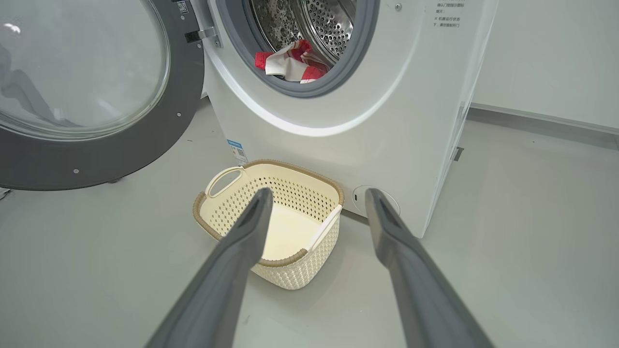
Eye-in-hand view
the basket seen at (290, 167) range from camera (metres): 0.55
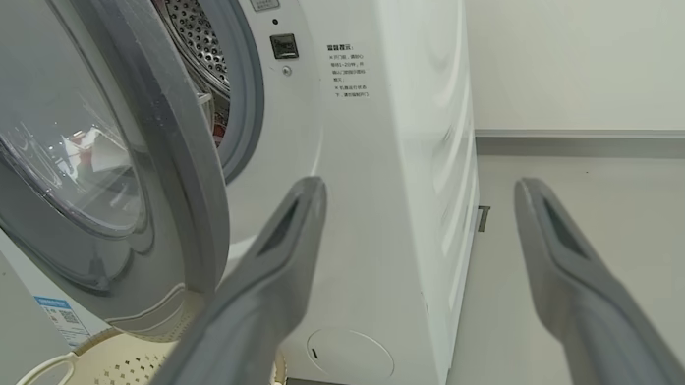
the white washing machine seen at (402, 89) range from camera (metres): 0.39
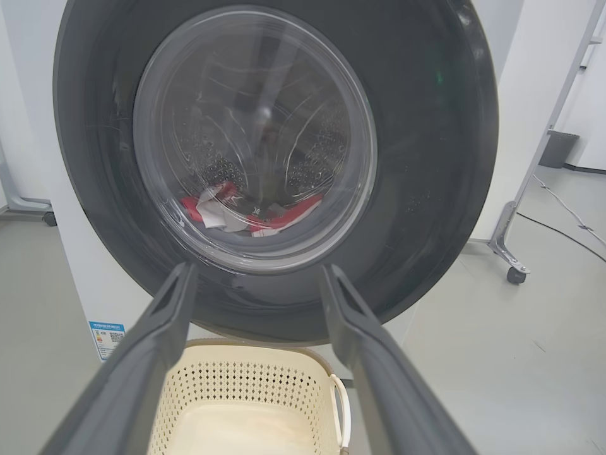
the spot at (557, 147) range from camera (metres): 2.72
